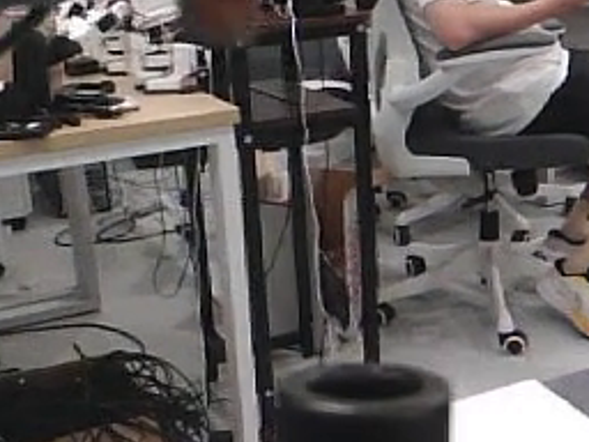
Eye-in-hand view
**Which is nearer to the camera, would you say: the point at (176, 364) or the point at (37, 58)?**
the point at (37, 58)

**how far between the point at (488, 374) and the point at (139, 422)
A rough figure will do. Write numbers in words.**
ninety centimetres

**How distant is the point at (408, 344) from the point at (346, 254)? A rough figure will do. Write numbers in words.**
twenty-nine centimetres

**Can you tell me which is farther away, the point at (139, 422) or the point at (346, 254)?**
the point at (346, 254)

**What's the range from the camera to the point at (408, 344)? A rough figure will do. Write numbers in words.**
two hundred eighty-one centimetres

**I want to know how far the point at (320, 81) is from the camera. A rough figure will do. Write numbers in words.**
two hundred thirty-three centimetres

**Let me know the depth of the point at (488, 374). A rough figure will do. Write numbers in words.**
two hundred sixty-two centimetres

